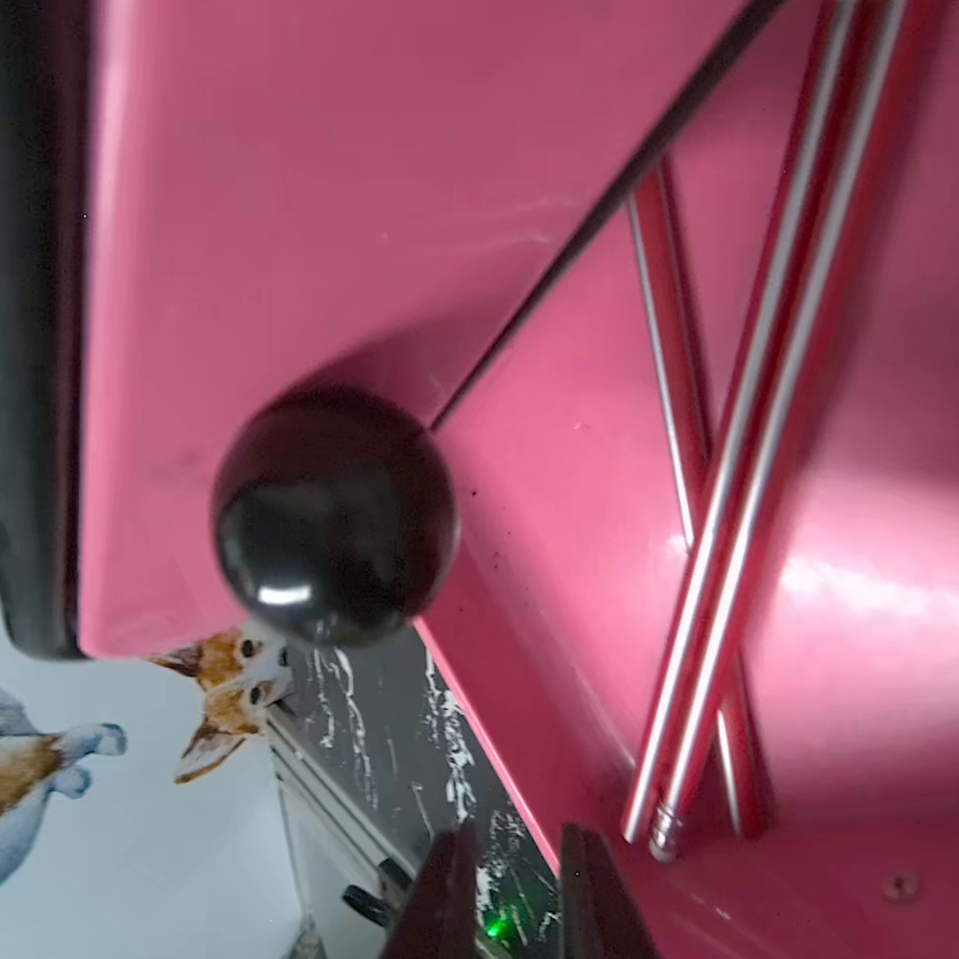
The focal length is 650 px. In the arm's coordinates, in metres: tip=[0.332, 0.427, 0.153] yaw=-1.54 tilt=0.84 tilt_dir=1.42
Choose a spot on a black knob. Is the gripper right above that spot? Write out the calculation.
Black knob: pixel (337, 515)
Going straight down, the gripper lands at: (774, 664)
Gap right in the picture ≈ -0.010 m
Gap up in the picture ≈ 0.052 m
Picture right, in the arm's axes = (cos(yaw), sin(yaw)) = (cos(-1.54), sin(-1.54)) = (0.031, -1.000)
Picture up, in the arm's axes = (-sin(yaw), cos(yaw)) = (1.000, 0.031)
Move = gap right · picture right + gap up · picture up = -0.010 · (0.031, -1.000) + 0.052 · (1.000, 0.031) = (0.052, 0.012) m
New position = tip + move = (0.332, 0.427) + (0.052, 0.012) = (0.384, 0.439) m
Distance to move = √(0.052² + 0.012²) = 0.053 m
Lined up (within 0.02 m)? 0.053 ≥ 0.02, so no
